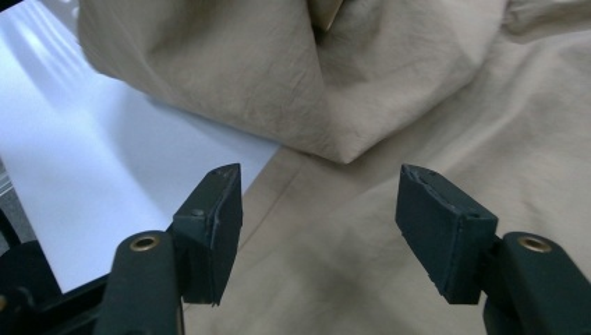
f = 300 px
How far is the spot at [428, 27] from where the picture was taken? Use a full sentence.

The z-distance from the camera to the spot at [428, 27] is 16.9 centimetres.

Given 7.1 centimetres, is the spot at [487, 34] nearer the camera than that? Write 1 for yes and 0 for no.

0

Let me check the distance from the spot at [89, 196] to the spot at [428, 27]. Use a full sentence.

The estimated distance from the spot at [428, 27] to the spot at [89, 196] is 23.7 centimetres.

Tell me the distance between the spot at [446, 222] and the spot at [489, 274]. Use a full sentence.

Measured in 3D, the distance from the spot at [446, 222] to the spot at [489, 274] is 1.4 centimetres.

